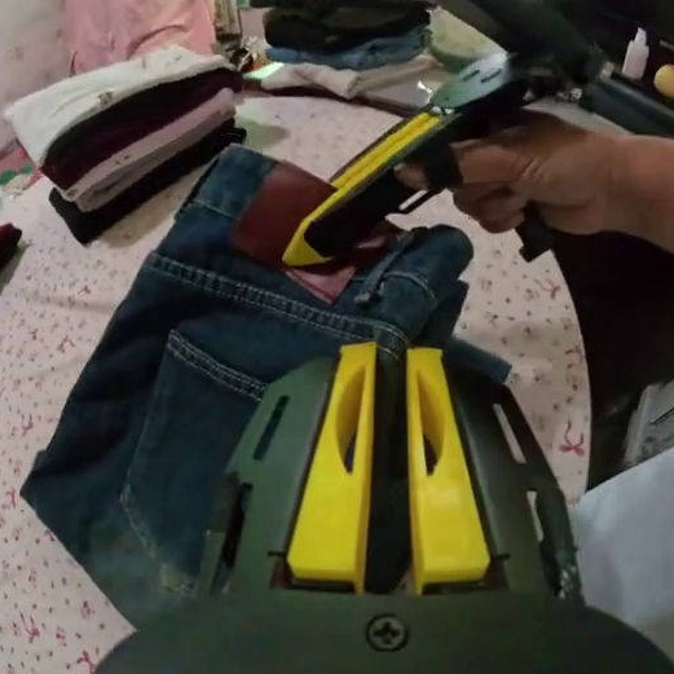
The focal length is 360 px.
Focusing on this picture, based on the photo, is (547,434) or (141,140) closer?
(547,434)

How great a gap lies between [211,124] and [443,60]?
741 millimetres

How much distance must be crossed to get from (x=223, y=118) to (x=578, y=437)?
84.4cm

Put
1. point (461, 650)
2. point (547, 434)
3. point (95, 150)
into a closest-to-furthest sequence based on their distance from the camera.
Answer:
point (461, 650) → point (547, 434) → point (95, 150)

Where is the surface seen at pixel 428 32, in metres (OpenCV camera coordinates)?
(0.236, -0.908, 0.842)

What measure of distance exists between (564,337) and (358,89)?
780 mm

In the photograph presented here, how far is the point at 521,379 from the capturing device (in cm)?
35.6

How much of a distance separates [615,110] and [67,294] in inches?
50.85

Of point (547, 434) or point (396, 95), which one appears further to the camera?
point (396, 95)

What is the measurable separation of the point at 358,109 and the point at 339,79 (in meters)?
0.094

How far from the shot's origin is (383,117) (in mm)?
766

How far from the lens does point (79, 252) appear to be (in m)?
0.601

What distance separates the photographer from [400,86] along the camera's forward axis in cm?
83.1

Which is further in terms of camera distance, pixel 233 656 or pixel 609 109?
pixel 609 109

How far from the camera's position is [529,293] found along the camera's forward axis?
1.389 feet

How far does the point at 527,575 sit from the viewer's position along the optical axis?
0.051 m

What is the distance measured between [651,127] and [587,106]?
0.189 metres

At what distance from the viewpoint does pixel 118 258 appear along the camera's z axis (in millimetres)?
567

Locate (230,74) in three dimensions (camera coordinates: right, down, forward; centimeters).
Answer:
(-23.4, -53.4, 62.9)

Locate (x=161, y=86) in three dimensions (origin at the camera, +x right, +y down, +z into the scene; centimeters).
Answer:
(-33.6, -45.3, 54.2)

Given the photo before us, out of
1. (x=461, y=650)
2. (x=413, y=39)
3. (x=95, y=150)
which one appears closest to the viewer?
(x=461, y=650)

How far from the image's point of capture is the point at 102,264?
564 mm

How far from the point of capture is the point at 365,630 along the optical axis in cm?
4.4
